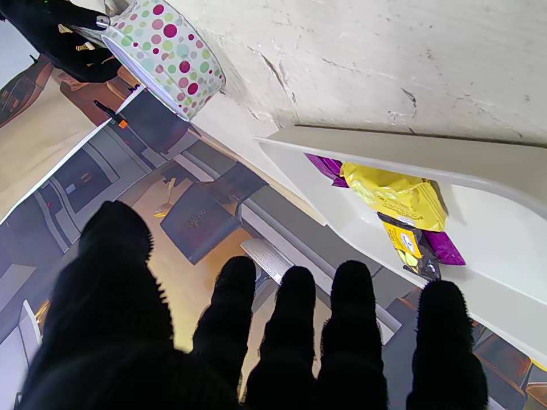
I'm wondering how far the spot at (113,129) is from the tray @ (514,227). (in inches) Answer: 45 inches
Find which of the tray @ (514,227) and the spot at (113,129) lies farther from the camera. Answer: The spot at (113,129)
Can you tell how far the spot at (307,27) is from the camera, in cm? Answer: 20 centimeters
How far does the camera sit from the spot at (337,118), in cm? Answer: 27 centimeters
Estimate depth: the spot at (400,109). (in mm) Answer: 197 millimeters
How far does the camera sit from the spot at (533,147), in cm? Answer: 14 centimeters
